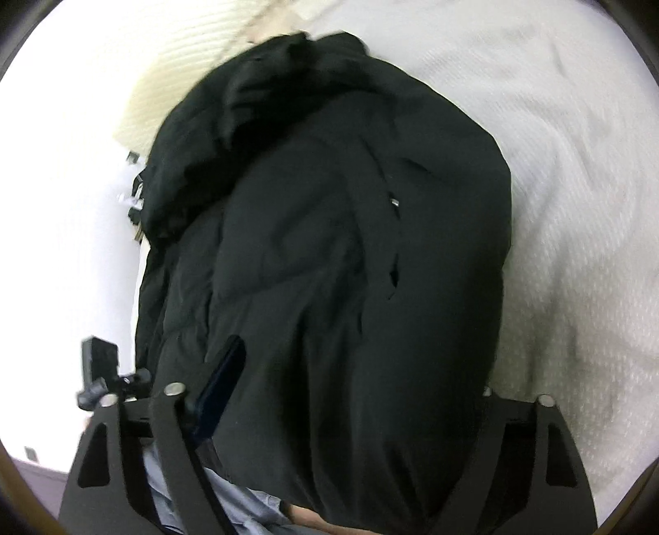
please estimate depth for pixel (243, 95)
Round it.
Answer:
20 cm
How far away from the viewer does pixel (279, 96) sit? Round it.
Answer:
20 cm
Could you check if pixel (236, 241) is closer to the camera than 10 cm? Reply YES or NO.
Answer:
NO
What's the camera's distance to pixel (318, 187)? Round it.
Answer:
18 cm
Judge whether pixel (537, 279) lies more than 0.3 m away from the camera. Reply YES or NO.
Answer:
NO
